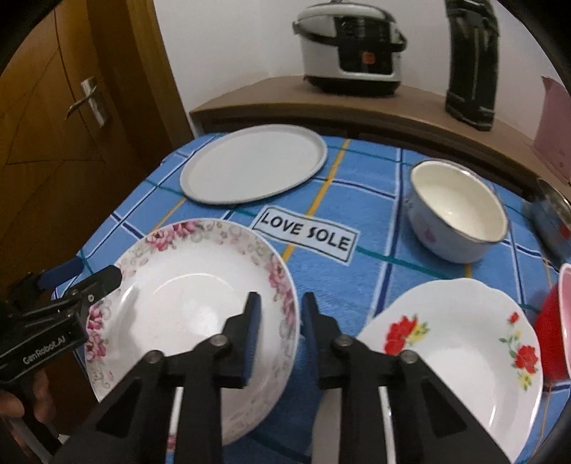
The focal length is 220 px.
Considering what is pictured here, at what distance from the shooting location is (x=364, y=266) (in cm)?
16.0

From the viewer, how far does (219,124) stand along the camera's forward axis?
42.8 centimetres

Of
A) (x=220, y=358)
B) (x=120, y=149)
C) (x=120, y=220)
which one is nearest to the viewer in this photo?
(x=220, y=358)

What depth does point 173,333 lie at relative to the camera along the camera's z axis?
140mm

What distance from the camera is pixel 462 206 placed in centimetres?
16.0

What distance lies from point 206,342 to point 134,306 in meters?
0.125

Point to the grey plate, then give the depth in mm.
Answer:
(253,164), 271 mm

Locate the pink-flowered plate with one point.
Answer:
(193, 307)

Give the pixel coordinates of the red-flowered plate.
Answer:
[460, 357]

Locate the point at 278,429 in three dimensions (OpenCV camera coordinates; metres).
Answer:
(0.000, 0.109, 0.094)

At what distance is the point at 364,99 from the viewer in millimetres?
310

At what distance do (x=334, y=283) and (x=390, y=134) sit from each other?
0.898 ft

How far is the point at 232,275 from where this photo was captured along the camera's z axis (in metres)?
0.163

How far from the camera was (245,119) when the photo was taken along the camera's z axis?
0.387m

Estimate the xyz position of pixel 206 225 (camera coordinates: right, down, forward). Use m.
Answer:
(-0.060, -0.016, 0.173)

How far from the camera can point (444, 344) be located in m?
0.102

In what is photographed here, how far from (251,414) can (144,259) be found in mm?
154

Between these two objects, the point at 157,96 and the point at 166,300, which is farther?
the point at 157,96

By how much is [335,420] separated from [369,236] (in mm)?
144

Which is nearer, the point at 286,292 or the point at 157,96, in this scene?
the point at 286,292

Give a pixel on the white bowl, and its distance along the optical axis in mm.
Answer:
(457,211), 165 mm
